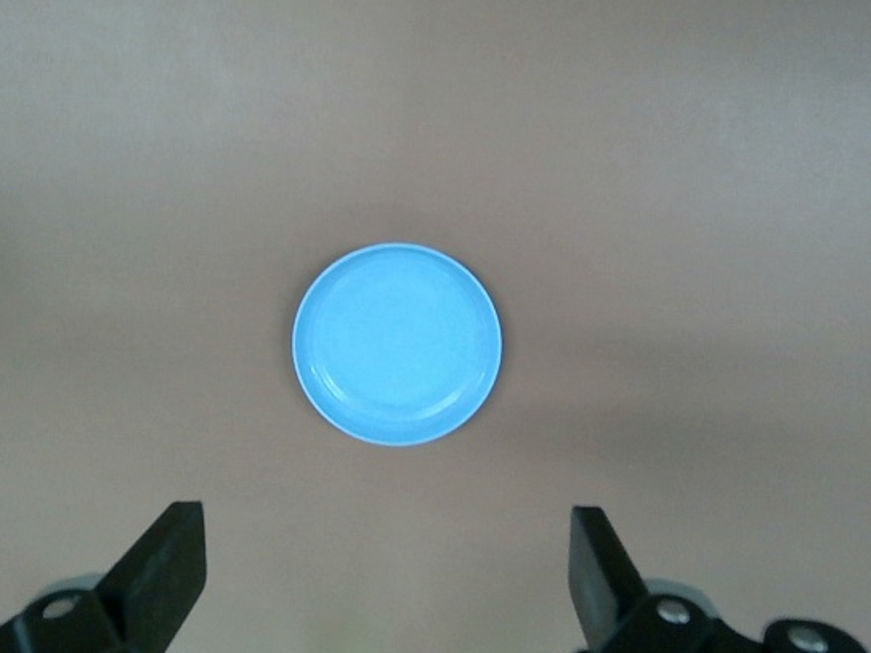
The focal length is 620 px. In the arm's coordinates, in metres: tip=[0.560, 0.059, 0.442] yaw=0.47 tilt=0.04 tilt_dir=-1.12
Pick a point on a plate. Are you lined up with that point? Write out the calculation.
Plate: at (400, 345)
Spot straight below the gripper: (418, 281)
Offset right in the image ≈ -0.019 m
Offset up in the image ≈ -0.063 m
Image right, in the arm's axes = (cos(yaw), sin(yaw)) = (cos(0.47), sin(0.47)) = (0.892, 0.453)
Image up, in the arm's axes = (-sin(yaw), cos(yaw)) = (-0.453, 0.892)
Move = offset right · image right + offset up · image up = -0.019 · (0.892, 0.453) + (-0.063) · (-0.453, 0.892) = (0.012, -0.065) m
New position = tip + move = (0.560, 0.059) + (0.012, -0.065) = (0.572, -0.006) m
Length of the move = √(0.012² + (-0.065)²) = 0.066 m
Lined up (within 0.02 m)? 0.066 ≥ 0.02, so no
